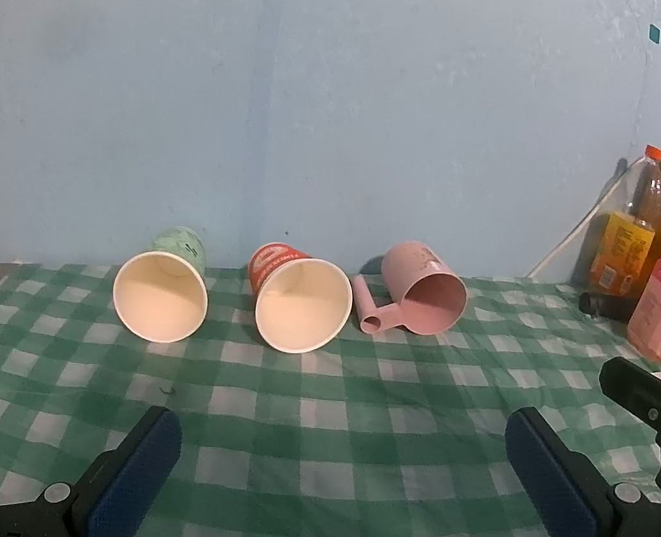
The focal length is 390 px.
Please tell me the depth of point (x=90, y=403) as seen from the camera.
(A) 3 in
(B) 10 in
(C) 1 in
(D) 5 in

B

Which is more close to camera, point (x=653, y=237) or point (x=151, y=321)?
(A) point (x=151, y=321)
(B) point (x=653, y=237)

A

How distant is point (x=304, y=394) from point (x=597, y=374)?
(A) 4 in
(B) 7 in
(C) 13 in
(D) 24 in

C

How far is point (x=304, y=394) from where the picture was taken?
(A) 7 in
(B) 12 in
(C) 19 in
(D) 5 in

B

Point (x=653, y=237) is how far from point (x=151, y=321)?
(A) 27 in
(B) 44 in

A

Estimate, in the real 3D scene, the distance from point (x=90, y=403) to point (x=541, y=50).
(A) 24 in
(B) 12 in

A

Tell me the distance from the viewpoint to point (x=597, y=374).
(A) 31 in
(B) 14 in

B

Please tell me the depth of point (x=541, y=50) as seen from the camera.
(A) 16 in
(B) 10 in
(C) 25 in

A

